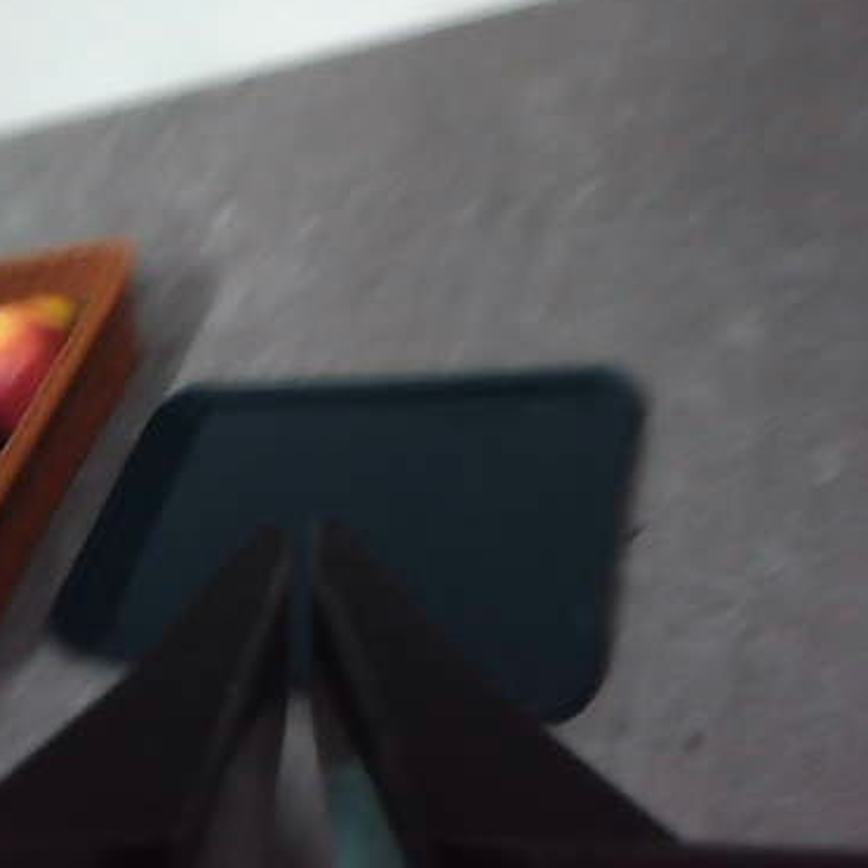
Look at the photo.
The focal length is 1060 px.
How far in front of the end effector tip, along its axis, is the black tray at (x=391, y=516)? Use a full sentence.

The along-axis distance from the fingertips to the black tray at (x=391, y=516) works out to 11.8 in.

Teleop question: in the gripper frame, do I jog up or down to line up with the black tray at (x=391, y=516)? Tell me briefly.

Move the gripper down.

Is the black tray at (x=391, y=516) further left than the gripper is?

no

